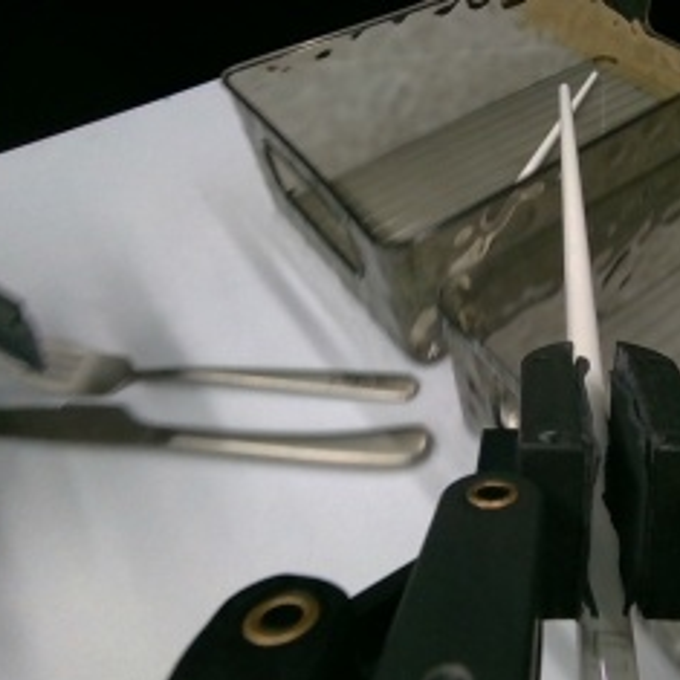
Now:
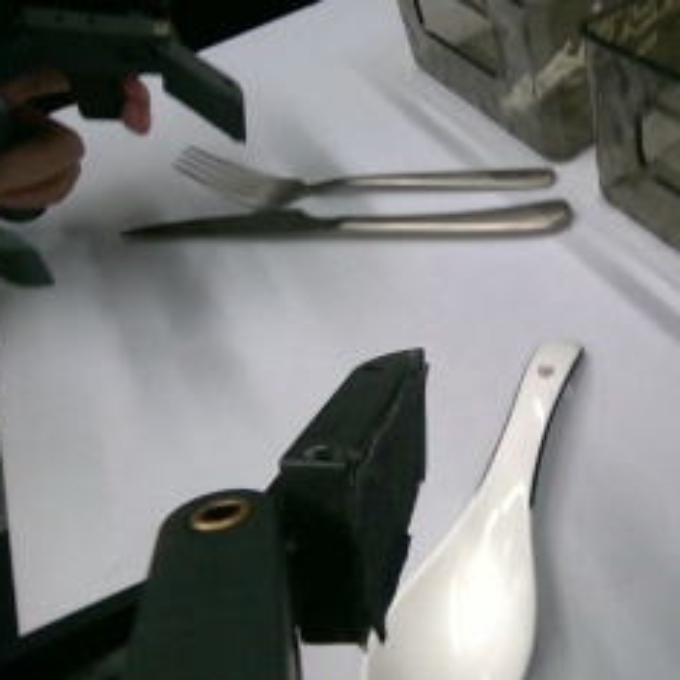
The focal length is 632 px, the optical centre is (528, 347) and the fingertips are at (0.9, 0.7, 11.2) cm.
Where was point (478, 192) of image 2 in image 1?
[333, 401]
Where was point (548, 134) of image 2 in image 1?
[410, 336]
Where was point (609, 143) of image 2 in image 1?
[466, 389]
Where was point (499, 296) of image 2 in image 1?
[345, 554]
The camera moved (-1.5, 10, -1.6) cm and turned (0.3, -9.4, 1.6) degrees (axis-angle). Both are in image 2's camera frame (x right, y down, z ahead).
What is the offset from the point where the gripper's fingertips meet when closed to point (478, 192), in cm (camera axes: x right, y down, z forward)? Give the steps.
Same point in image 1: (333, 401)
Lens distortion: small
Corrected for the turn = (333, 401) rotated by (-0.3, 9.4, -1.6) degrees = (443, 406)
Shift in y = 406 − 192 = 214 px
Pixels from centre = 406 − 347 = 59 px
Depth = (focal length × move down − pixels from centre × move ahead) / shift = (632 × 10 − 59 × (-1.6)) / 214 = (6320 − (-94.4)) / 214 = 6414.4 / 214 = 30.0 cm
Right of the camera = (x − centre x) × depth / focal length = (478 − 528) × 30.0 / 632 = -2.4 cm
Down from the camera = (y − centre y) × depth / focal length = (192 − 347) × 30.0 / 632 = -7.4 cm
From the fingertips = (right, down, depth) − fingertips = (-2.4, -7.4, 30.0) − (0.9, 0.7, 11.2) = (-3.3, -8.1, 18.8) cm
Would closing now pinch that exact spot? no
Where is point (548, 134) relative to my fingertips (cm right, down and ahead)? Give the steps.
Same point in image 1: (410, 336)
Lens distortion: small
Corrected for the turn = (410, 336) rotated by (-0.3, 9.4, -1.6) degrees = (515, 341)
Shift in y = 341 − 134 = 207 px
Pixels from centre = 341 − 347 = -6 px
Depth = (focal length × move down − pixels from centre × move ahead) / shift = (632 × 10 − (-6) × (-1.6)) / 207 = (6320 − 9.6) / 207 = 6310.4 / 207 = 30.5 cm
Right of the camera = (x − centre x) × depth / focal length = (548 − 528) × 30.5 / 632 = 1.0 cm
Down from the camera = (y − centre y) × depth / focal length = (134 − 347) × 30.5 / 632 = -10.3 cm
From the fingertips = (right, down, depth) − fingertips = (1.0, -10.3, 30.5) − (0.9, 0.7, 11.2) = (0.1, -11.0, 19.3) cm
Would closing now pinch that exact spot? no
